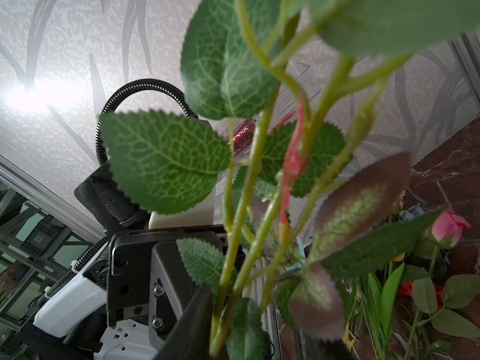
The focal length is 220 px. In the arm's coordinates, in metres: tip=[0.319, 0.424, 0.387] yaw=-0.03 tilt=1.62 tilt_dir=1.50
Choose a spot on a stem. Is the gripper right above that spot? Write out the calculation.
Stem: at (437, 249)
Where the gripper would land: (252, 291)
Gap right in the image ≈ 0.106 m
Gap up in the image ≈ 0.205 m
Image right, in the arm's axes = (cos(yaw), sin(yaw)) = (cos(-0.03), sin(-0.03)) = (1.000, -0.030)
Image up, in the arm's axes = (-sin(yaw), cos(yaw)) = (0.030, 1.000)
Move = gap right × image right + gap up × image up = 0.106 × (1.000, -0.030) + 0.205 × (0.030, 1.000) = (0.112, 0.202) m
Goal = tip + move = (0.319, 0.424) + (0.112, 0.202) = (0.431, 0.626) m
Distance to move = √(0.112² + 0.202²) = 0.231 m
Lined up (within 0.02 m)? 0.231 ≥ 0.02, so no
